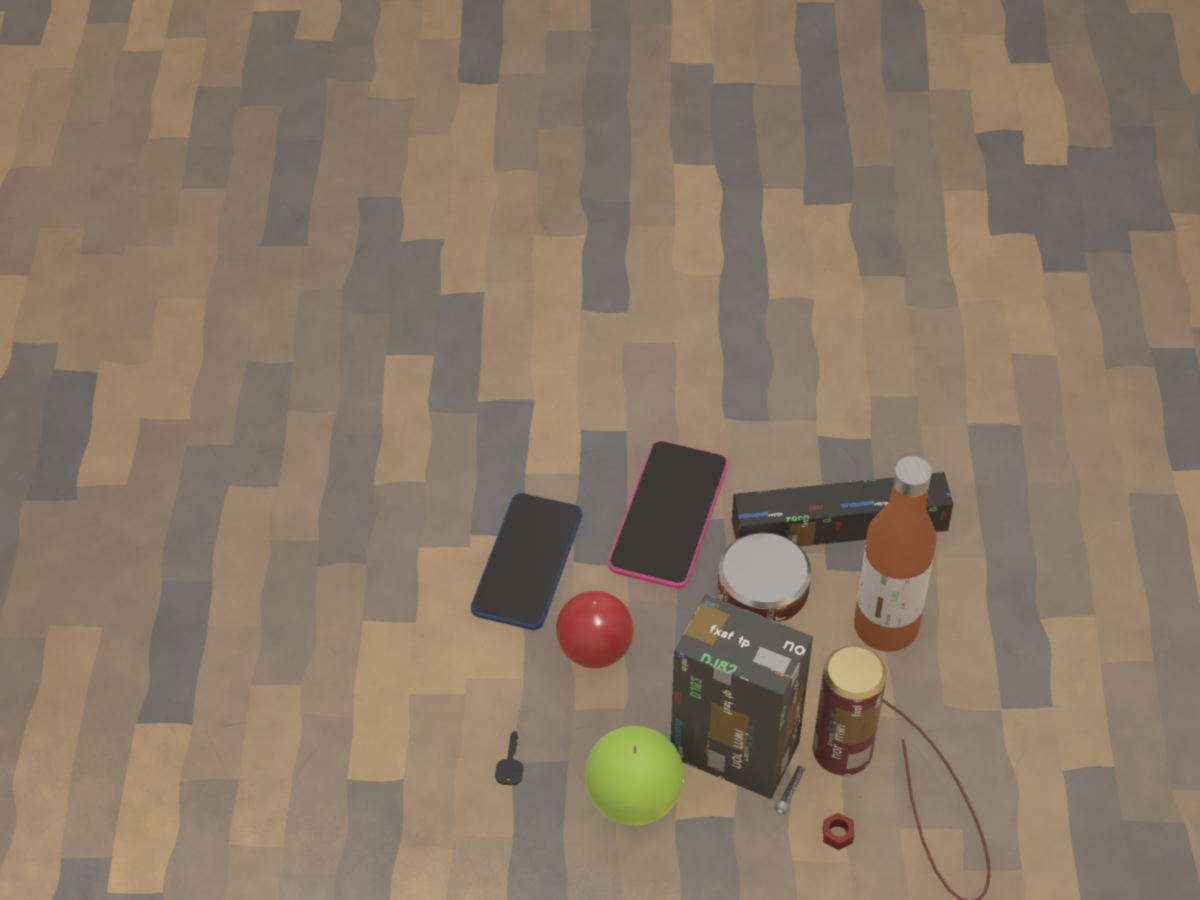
the bolt seen at (789, 791) camera distance = 190 cm.
lens-to-key seen at (510, 765) distance = 192 cm.
the bolt seen at (789, 791) to the key seen at (510, 765) dist = 24 cm.
the box seen at (829, 510) camera depth = 204 cm.
the phone seen at (526, 561) distance from lens = 205 cm.
point (676, 627) distance from viewpoint = 202 cm.
point (1052, 401) / the box seen at (829, 510) distance = 29 cm.
